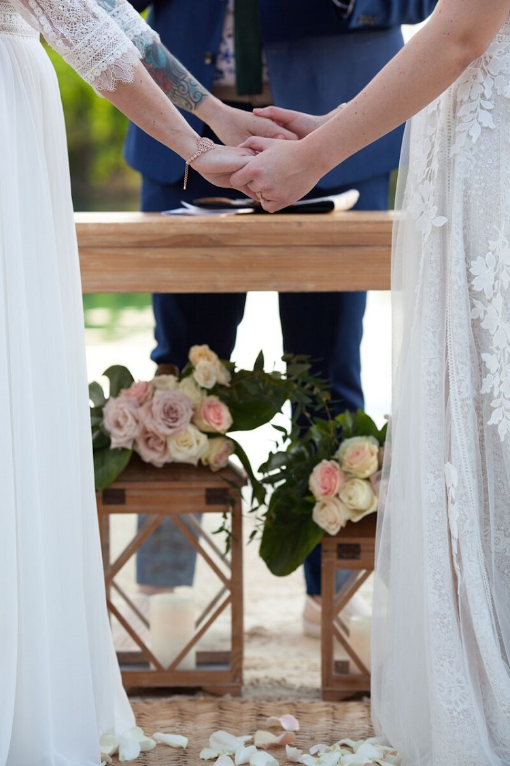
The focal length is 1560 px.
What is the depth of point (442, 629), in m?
2.397
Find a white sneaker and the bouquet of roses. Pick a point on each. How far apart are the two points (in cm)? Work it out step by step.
White sneaker: pixel (344, 615), depth ≈ 312.6 cm
Bouquet of roses: pixel (186, 415), depth ≈ 288.6 cm
Gap in the image plane ≈ 50.7 cm
Depth gap = 312.6 − 288.6 = 24.0 cm
Total distance = √(gap in the image plane² + depth gap²) = √(50.7² + 24.0²) = 56.1 cm
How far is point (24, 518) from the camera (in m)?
2.415
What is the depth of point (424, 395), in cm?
243.0
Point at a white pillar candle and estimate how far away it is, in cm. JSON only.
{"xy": [172, 627], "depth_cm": 302.1}
